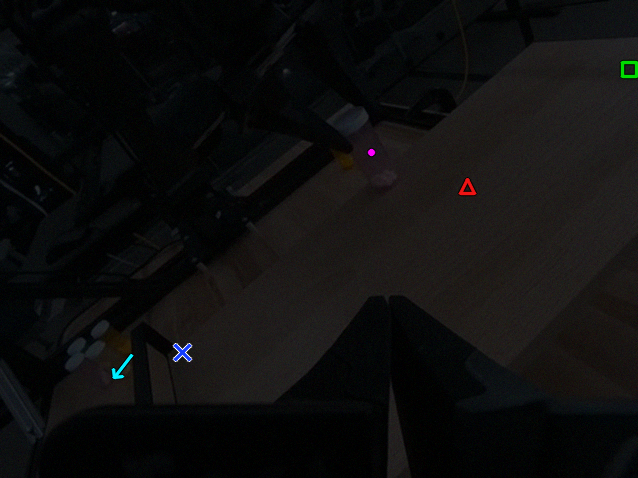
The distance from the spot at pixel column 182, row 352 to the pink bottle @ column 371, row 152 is 19.8 centimetres.
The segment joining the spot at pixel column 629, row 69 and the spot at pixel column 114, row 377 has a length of 70.2 centimetres.
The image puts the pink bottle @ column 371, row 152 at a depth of 30.5 centimetres.
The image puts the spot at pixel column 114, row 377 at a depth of 64.5 centimetres.
